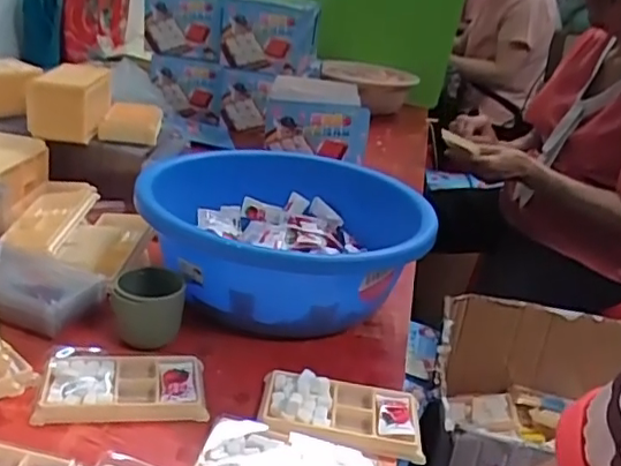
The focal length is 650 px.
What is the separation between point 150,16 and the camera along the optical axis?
1.341 m

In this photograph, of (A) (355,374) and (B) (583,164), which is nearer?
(A) (355,374)

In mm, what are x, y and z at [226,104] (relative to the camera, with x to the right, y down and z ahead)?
(-173, -264, 1327)

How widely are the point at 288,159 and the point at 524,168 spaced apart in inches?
22.74

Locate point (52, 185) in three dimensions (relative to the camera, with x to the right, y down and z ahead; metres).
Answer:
(-0.347, -0.064, 0.859)

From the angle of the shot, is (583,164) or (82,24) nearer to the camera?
(583,164)

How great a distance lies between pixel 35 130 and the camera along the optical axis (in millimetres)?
893

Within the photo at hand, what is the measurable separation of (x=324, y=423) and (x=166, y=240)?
0.229m

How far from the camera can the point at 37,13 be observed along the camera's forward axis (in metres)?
1.353

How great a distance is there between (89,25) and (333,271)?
1.164 metres

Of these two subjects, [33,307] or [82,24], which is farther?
[82,24]

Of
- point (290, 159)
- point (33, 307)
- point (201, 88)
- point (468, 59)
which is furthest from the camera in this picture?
point (468, 59)

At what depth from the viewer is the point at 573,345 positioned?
108.5 centimetres

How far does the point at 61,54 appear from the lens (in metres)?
1.438

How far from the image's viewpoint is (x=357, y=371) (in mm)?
609

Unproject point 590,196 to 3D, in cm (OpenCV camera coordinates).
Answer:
(51.0, -6.6, 121.2)

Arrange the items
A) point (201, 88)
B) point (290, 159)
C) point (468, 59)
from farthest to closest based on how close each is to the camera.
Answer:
1. point (468, 59)
2. point (201, 88)
3. point (290, 159)

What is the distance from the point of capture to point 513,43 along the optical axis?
2.086 metres

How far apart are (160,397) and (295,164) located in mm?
394

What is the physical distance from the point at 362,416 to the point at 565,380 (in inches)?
26.42

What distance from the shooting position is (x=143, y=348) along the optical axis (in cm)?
61.0

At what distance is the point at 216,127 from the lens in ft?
4.409

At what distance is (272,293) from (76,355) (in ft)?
0.592
